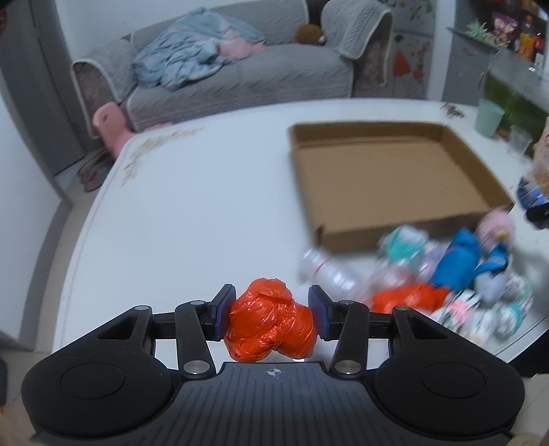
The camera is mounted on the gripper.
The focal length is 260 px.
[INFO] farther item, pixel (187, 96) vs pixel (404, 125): Pixel (187, 96)
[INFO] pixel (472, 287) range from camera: 0.219 m
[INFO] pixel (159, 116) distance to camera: 1.073 m
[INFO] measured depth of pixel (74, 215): 1.146 m
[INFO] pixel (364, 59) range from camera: 1.035 m
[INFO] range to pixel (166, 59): 1.012 m
